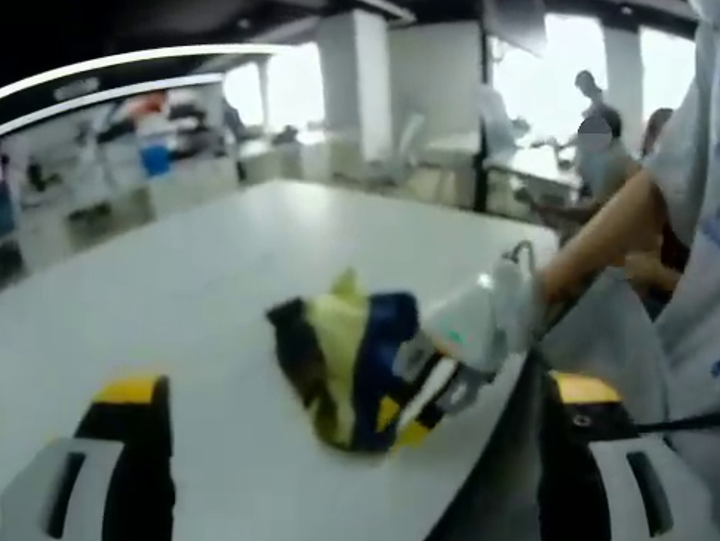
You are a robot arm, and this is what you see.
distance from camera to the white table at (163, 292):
2 ft
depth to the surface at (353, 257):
2 ft
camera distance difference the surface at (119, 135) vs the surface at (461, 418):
12 ft
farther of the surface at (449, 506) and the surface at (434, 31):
the surface at (434, 31)
